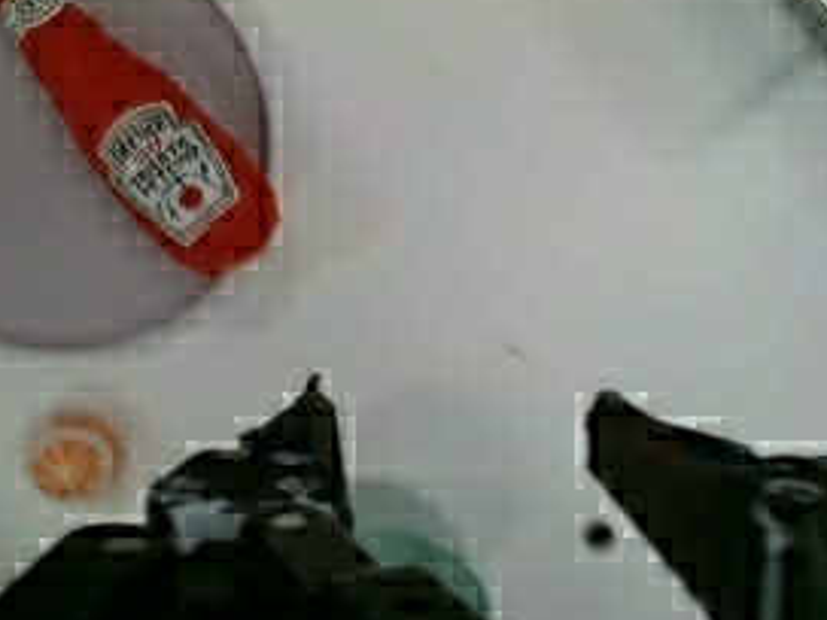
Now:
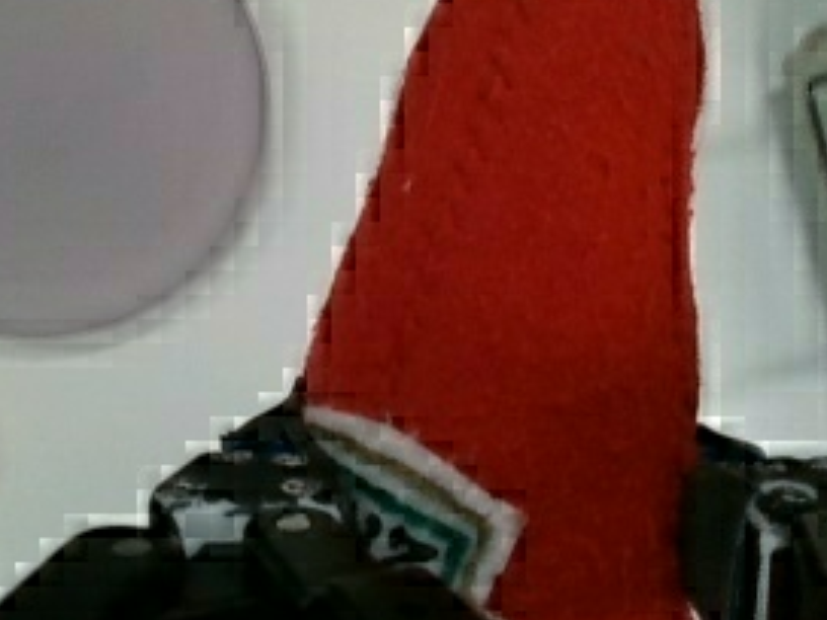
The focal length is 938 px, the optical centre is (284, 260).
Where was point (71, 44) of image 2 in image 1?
[4, 270]
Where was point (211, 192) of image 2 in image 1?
[172, 336]
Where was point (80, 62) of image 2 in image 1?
[18, 281]
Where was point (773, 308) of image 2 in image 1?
[669, 221]
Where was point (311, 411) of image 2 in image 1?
moved
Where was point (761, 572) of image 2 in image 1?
on the gripper
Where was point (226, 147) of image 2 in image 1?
[167, 294]
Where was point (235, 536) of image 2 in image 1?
moved
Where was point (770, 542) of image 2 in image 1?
on the gripper
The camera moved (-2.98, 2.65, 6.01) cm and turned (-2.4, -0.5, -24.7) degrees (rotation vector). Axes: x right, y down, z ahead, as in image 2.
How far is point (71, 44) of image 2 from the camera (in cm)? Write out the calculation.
Match in image 1: (4, 270)
Lens distortion: small
Corrected for the turn = (4, 270) rotated by (2.4, 0.5, 24.7) degrees = (42, 116)
Shift in y = 116 - 44 = 72 px
Pixels from centre = 116 - 260 = -144 px
Depth = (focal length * move down - pixels from centre * move ahead) / shift = (938 * 2.65 - (-144) * 6.01) / 72 = (2485.7 - (-865.44)) / 72 = 3351.14 / 72 = 46.5 cm
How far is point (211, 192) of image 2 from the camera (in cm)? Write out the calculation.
Match in image 1: (172, 336)
Lens distortion: small
Corrected for the turn = (172, 336) rotated by (2.4, 0.5, 24.7) degrees = (167, 246)
Shift in y = 246 - 192 = 54 px
Pixels from centre = 246 - 260 = -14 px
Depth = (focal length * move down - pixels from centre * move ahead) / shift = (938 * 2.65 - (-14) * 6.01) / 54 = (2485.7 - (-84.14)) / 54 = 2569.84 / 54 = 47.6 cm
